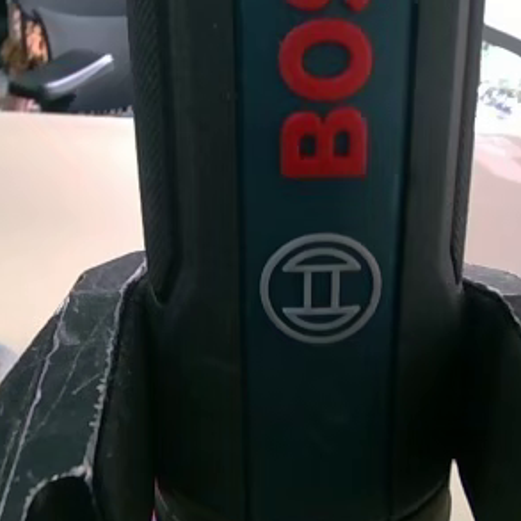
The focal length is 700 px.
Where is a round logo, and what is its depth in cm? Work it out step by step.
Pixel: (320, 283)
Endpoints: (260, 288), (381, 288)
Apparent size = 381 - 260 = 121 px
Real size ≈ 1.2 cm
Depth = focal length * real size / apparent size = 700 * 1.2 / 121 = 6.9 cm
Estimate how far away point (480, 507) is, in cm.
7.8
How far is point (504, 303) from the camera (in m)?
0.073
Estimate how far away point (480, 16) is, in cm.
6.5
